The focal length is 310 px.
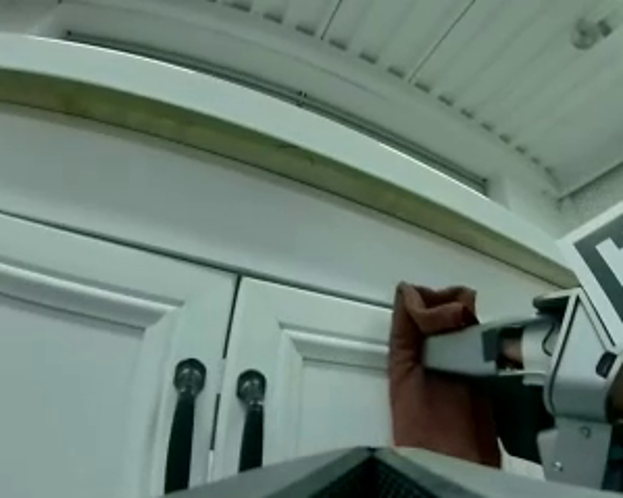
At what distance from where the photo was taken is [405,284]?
220mm

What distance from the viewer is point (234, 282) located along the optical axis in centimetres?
21.6

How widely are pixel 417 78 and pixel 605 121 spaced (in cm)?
169.7

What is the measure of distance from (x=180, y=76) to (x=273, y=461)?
287 millimetres

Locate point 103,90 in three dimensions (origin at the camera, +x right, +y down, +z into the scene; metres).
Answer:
(-0.155, -0.119, 0.210)

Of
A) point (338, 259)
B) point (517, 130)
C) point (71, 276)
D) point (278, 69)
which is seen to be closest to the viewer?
point (71, 276)

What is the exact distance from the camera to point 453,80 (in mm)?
2122

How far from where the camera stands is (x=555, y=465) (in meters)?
0.105

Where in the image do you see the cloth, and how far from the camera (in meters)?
(432, 382), 0.196 meters

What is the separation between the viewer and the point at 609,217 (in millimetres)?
114

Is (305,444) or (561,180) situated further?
(561,180)

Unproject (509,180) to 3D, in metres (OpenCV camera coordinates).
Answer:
(1.661, -0.636, 2.356)

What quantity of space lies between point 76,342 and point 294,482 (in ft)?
0.545

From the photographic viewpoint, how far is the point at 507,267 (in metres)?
0.340

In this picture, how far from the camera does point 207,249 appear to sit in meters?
0.217

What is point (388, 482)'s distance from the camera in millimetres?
83

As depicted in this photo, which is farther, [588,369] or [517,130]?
[517,130]

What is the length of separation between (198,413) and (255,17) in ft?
8.236
